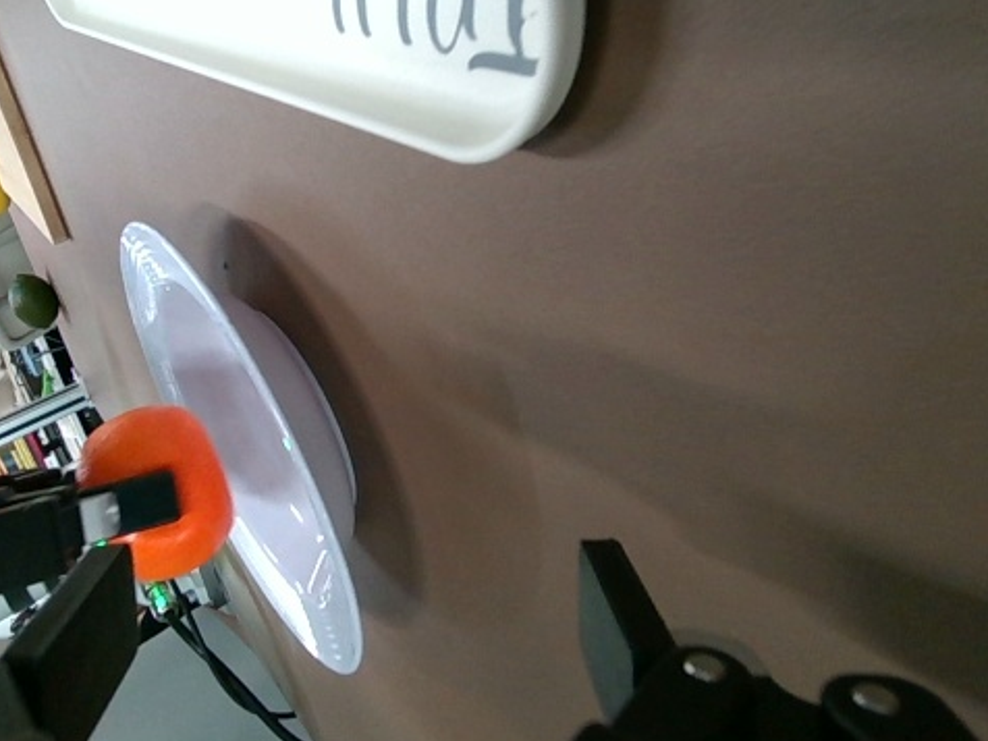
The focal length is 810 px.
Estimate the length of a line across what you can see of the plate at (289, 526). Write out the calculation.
Real size ≈ 16.9 cm
Edge pixels: (170, 242), (362, 650)
Size in the image = sqrt((362 - 170)^2 + (650 - 242)^2) = 451 px
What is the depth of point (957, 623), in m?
0.12
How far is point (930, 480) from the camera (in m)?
0.12
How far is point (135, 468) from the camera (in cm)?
35.4
